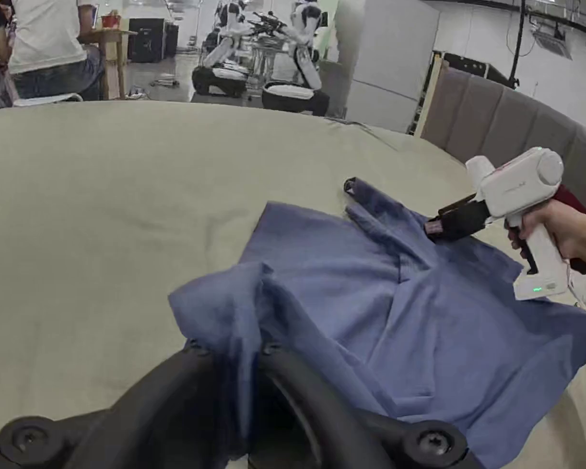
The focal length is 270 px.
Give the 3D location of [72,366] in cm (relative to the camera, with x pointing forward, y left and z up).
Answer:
(12.7, 14.0, -9.4)

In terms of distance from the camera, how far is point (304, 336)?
0.139 meters

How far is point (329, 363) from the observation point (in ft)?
0.451

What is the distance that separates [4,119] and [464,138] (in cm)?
155.4

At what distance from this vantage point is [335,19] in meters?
2.908

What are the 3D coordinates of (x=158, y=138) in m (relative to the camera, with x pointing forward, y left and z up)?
(0.454, 0.253, 0.184)

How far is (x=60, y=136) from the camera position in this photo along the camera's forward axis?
381 millimetres

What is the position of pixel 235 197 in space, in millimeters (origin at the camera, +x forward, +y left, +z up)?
(351, 75, 49)

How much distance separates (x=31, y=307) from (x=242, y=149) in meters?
0.434

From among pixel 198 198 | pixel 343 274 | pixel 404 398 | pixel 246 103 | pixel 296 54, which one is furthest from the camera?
pixel 246 103

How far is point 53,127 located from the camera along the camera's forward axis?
16.16 inches

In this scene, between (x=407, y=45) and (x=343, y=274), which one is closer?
(x=343, y=274)

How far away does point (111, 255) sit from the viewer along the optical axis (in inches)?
8.40

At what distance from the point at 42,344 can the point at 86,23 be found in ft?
4.329

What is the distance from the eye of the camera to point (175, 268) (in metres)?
0.228

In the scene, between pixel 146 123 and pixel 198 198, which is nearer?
pixel 198 198

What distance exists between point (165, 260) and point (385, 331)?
204mm

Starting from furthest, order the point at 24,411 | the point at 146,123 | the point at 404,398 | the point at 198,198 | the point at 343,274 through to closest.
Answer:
the point at 146,123, the point at 198,198, the point at 343,274, the point at 404,398, the point at 24,411

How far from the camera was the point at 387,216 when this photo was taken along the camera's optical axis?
385 millimetres

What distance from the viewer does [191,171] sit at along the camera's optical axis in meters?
0.380

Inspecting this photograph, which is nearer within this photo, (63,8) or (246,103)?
(63,8)

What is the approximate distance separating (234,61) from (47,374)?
405.0 cm

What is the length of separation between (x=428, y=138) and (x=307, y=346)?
1207 millimetres
